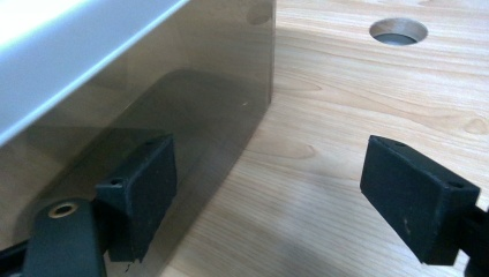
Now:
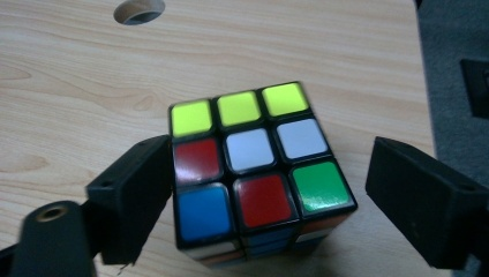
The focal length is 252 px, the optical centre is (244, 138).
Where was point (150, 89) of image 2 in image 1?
[472, 111]
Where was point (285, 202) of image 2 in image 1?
out of view
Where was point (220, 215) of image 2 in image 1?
out of view
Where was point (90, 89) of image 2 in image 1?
[396, 106]
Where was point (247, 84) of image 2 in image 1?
out of view
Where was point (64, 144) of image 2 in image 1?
hidden
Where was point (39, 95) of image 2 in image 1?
[342, 107]
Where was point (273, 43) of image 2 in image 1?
out of view
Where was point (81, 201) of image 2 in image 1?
hidden
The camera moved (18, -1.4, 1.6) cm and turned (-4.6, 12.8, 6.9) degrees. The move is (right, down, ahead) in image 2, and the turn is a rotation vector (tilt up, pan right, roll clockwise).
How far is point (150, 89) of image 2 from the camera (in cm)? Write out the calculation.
Same point in image 1: (472, 111)
Lens distortion: small
Without the rotation = (472, 111) rotated by (4.6, -12.8, -6.9) degrees = (383, 75)
Shift in x = 383 - 150 = 233 px
Pixels from centre = 383 - 244 = 139 px
Depth = (focal length × move right - pixels from centre × move ahead) / shift = (252 × 18 - 139 × 1.6) / 233 = (4536 - 222.4) / 233 = 4313.6 / 233 = 18.5 cm
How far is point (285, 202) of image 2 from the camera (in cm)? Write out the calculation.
Same point in image 1: out of view, so can't triangulate
Depth by eye ≈ 7.3 cm
